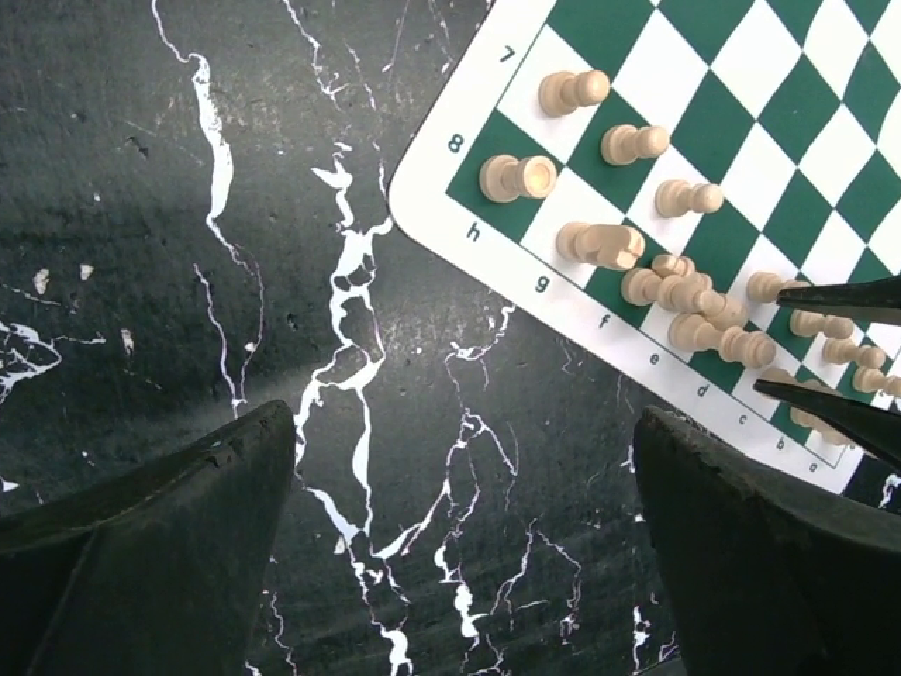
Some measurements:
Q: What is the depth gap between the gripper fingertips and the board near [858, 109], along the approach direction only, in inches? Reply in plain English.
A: Ignoring sideways offset, the board near [858, 109] is ahead of the fingertips along the tool axis by 7.9 inches.
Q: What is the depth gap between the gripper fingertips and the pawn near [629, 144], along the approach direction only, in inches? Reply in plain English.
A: Ignoring sideways offset, the pawn near [629, 144] is ahead of the fingertips along the tool axis by 4.9 inches.
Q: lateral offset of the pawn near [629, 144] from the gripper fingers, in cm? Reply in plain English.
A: The sideways correction needed to align the end effector with the pawn near [629, 144] is 6.3 centimeters to the right.
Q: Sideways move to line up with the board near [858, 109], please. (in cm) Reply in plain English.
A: The TCP must translate sideways to align with the board near [858, 109], by 19.5 centimeters to the right.
